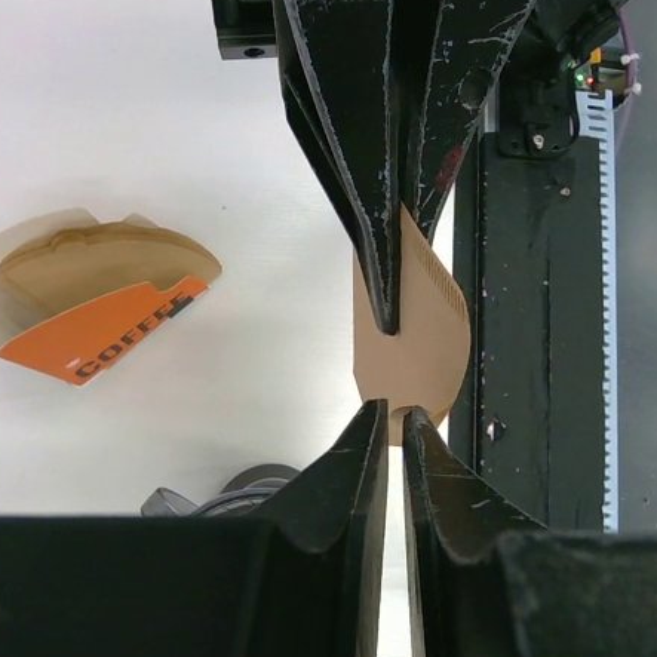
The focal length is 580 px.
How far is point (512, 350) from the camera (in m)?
0.517
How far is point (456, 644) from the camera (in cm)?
5.9
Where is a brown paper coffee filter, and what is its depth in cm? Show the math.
Pixel: (57, 272)
Edge pixels: (0, 284), (198, 244)
Span in pixels = √((198 − 0)² + (284 − 244)²) = 202 px
True span ≈ 13.4 cm
Distance = focal length × true span ÷ span in pixels = 580 × 13.4 ÷ 202 = 38.5 cm
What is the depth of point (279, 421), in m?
0.479
